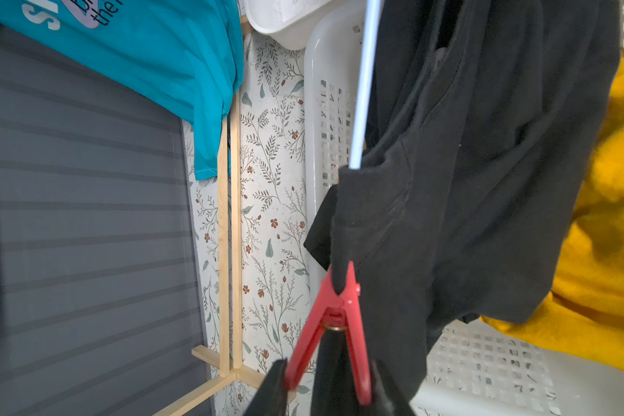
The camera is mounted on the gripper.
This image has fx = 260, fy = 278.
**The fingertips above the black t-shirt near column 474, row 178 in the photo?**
Nope.

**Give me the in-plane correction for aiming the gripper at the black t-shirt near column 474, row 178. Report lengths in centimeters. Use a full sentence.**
For a straight-on approach to the black t-shirt near column 474, row 178, shift the end effector 10.5 centimeters right and 3.6 centimeters up.

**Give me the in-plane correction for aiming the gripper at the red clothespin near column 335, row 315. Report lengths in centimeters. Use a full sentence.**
For a straight-on approach to the red clothespin near column 335, row 315, shift the end effector 0.4 centimeters right and 1.8 centimeters up.

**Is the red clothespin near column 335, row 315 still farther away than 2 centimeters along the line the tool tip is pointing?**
Nope

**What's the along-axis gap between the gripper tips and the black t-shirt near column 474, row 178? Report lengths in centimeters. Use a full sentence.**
In the pointing direction, the distance still to close between the jaws and the black t-shirt near column 474, row 178 is 11.3 centimeters.

